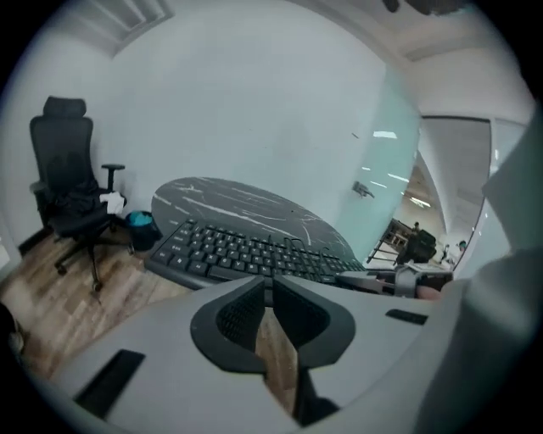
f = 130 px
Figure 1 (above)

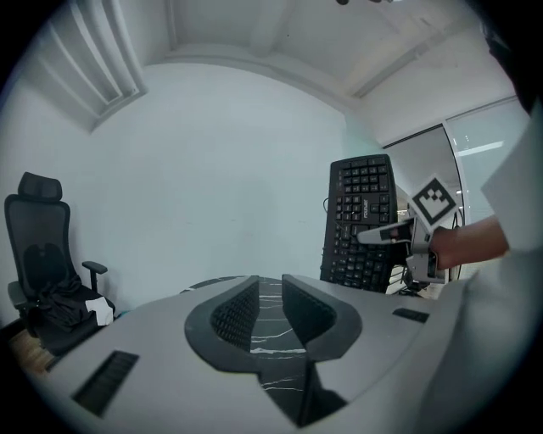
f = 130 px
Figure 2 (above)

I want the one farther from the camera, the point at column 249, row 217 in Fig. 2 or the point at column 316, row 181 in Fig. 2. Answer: The point at column 316, row 181 in Fig. 2
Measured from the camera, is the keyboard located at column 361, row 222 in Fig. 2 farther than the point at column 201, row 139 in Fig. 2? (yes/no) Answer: No
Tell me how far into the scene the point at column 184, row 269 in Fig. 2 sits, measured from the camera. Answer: ~685 mm
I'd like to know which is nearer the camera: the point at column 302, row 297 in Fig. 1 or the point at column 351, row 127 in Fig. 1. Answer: The point at column 302, row 297 in Fig. 1
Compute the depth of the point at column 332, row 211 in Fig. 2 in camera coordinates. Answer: ~292 mm
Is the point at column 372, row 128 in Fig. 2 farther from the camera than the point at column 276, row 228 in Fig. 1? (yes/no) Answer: Yes
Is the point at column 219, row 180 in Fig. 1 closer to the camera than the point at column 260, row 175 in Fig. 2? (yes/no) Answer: Yes
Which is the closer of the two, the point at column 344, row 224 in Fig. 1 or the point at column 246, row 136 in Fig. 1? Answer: The point at column 246, row 136 in Fig. 1
